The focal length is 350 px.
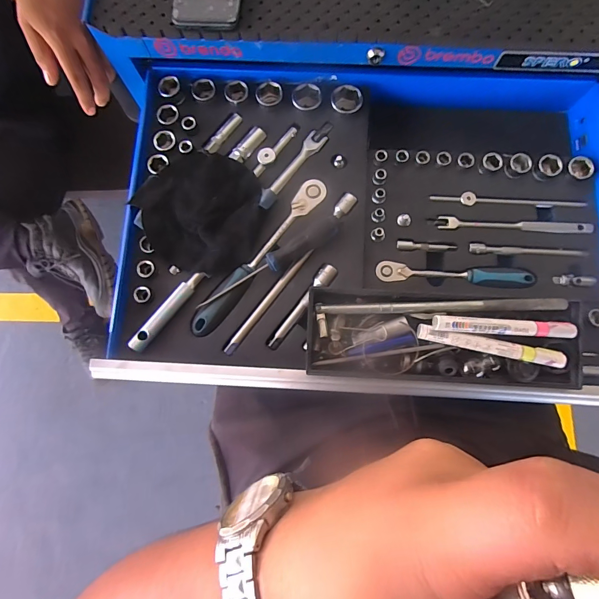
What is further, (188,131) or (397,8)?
(188,131)

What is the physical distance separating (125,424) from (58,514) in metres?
0.36

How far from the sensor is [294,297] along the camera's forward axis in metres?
0.43

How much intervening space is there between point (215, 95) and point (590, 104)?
489 millimetres

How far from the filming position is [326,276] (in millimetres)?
430

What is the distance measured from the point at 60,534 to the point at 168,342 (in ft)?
4.25

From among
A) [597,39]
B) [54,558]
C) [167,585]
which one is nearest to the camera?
[167,585]

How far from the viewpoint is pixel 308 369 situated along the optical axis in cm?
37.8

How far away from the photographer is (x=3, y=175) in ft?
2.70

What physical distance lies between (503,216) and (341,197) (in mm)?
203

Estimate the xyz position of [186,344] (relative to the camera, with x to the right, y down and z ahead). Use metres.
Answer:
(-0.134, 0.054, 0.421)

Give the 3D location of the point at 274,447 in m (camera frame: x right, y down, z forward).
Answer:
(-0.029, 0.170, 0.408)

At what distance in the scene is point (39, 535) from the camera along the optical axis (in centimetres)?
121.6

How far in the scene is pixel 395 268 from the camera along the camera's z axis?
1.418 ft

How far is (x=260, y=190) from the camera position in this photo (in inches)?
17.50

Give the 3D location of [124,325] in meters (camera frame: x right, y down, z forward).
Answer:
(-0.207, 0.031, 0.418)

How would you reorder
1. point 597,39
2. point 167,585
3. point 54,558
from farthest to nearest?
point 54,558 → point 597,39 → point 167,585

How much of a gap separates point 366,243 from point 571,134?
1.105ft

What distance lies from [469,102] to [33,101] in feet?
3.16

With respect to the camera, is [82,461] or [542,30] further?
[82,461]

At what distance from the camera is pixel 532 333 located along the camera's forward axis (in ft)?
1.16

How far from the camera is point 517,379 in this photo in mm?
366
